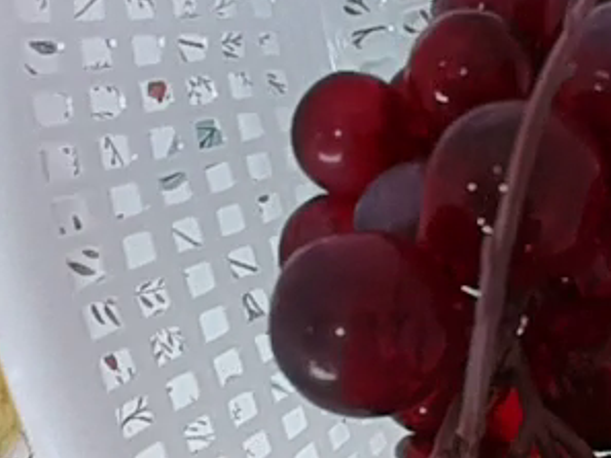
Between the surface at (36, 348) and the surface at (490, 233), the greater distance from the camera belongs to the surface at (36, 348).
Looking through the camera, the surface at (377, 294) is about 80 mm away.
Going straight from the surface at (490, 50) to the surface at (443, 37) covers 8 mm.
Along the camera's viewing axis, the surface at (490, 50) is 95 mm out.
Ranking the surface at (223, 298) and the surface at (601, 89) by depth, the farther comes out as the surface at (223, 298).
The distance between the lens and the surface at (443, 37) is 99 mm.
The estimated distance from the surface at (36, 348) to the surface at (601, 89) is 107 mm.
